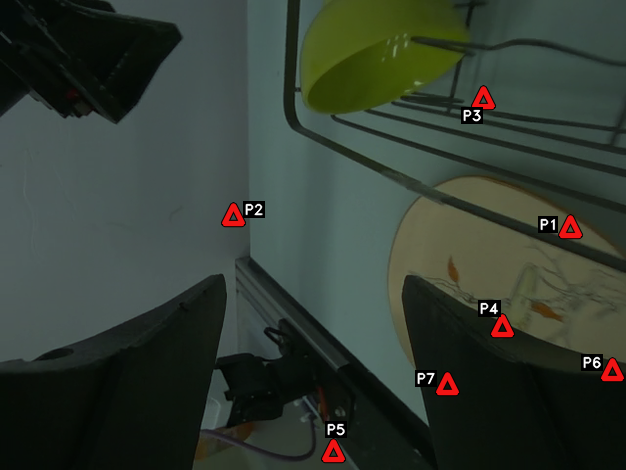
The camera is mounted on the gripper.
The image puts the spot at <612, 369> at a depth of 0.060m.
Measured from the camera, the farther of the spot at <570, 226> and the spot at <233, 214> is the spot at <233, 214>.
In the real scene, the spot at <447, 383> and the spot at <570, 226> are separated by 0.174m, point to point.
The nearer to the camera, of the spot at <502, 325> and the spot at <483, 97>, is the spot at <502, 325>.
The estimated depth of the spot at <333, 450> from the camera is 0.581m.
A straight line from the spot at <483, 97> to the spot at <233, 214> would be 0.559m long.
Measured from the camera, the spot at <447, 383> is 0.100m away.
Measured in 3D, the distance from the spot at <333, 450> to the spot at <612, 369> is 0.603m.
